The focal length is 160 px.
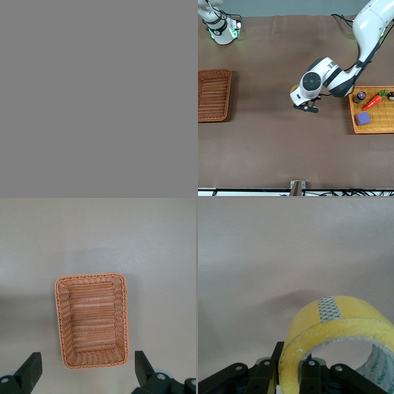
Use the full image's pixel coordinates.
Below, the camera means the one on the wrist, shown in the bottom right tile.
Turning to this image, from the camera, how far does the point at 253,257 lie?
0.739 ft

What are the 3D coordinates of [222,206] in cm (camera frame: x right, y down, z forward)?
(-9.3, -11.4, 20.6)

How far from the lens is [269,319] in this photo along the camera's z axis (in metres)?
0.256

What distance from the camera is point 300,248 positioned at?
0.220 meters

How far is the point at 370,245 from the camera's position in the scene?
0.712ft

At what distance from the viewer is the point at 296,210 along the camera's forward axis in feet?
0.674

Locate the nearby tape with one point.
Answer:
(350,340)

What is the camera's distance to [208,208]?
206 millimetres

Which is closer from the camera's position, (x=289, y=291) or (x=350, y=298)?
(x=350, y=298)

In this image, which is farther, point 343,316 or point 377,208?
point 377,208

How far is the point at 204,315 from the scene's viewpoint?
255mm

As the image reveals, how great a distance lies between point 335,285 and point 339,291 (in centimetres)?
1.2

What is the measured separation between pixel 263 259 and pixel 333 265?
10.0cm

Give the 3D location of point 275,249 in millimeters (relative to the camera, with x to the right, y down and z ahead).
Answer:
(-28, -65, 221)

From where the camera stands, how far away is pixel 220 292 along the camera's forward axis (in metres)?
0.242

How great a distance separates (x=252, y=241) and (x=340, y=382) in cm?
19.7

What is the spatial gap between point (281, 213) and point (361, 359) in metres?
0.271

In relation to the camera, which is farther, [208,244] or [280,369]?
[208,244]
